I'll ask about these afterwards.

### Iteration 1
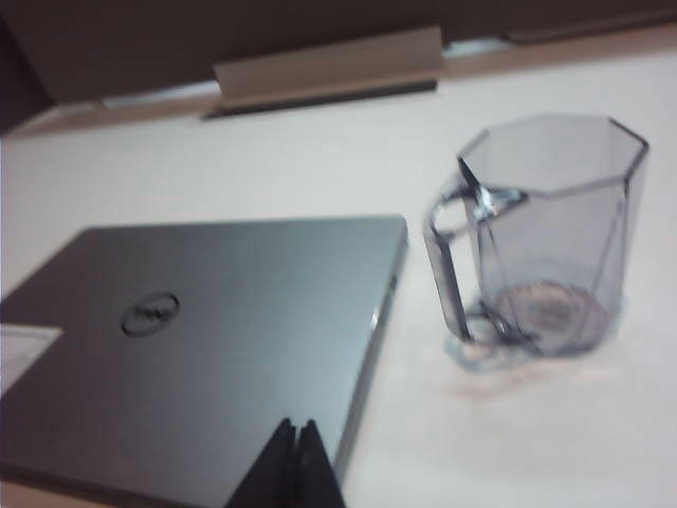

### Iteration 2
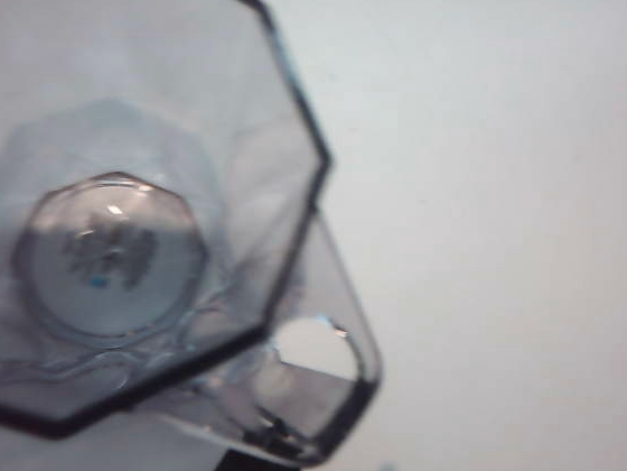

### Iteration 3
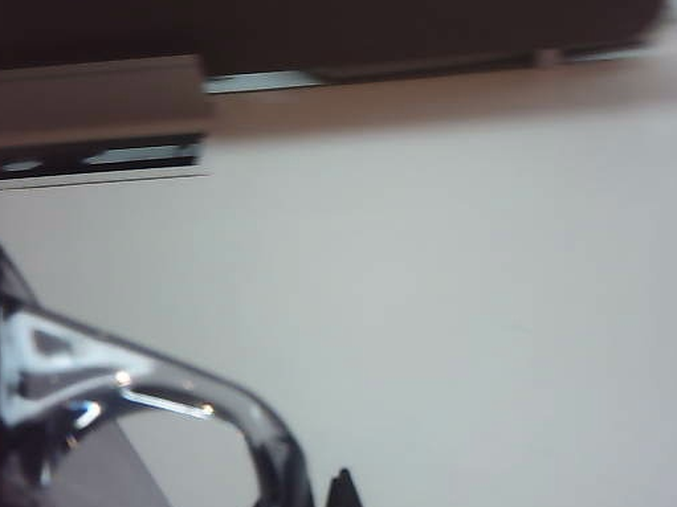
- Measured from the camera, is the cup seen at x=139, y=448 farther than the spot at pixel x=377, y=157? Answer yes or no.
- No
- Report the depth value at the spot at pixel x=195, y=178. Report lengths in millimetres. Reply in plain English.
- I'd estimate 465 millimeters.
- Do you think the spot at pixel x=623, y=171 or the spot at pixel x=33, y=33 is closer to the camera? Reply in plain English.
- The closer one is the spot at pixel x=623, y=171.
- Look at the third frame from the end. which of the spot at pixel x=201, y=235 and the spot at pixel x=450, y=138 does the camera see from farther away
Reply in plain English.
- It would be the spot at pixel x=450, y=138.
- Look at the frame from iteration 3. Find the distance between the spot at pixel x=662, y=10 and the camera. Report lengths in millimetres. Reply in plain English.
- It's roughly 511 millimeters from the lens.
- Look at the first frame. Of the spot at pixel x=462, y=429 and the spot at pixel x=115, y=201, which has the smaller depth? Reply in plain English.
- The nearer one is the spot at pixel x=462, y=429.
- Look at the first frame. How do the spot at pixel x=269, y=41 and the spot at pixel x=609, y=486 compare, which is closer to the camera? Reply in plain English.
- The spot at pixel x=609, y=486 is in front.
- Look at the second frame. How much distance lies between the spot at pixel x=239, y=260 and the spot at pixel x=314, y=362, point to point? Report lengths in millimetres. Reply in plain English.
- Approximately 46 millimeters.
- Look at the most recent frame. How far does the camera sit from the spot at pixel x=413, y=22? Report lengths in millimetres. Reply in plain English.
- Roughly 522 millimeters from the viewpoint.
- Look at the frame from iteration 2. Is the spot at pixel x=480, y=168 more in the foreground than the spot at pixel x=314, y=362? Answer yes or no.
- No
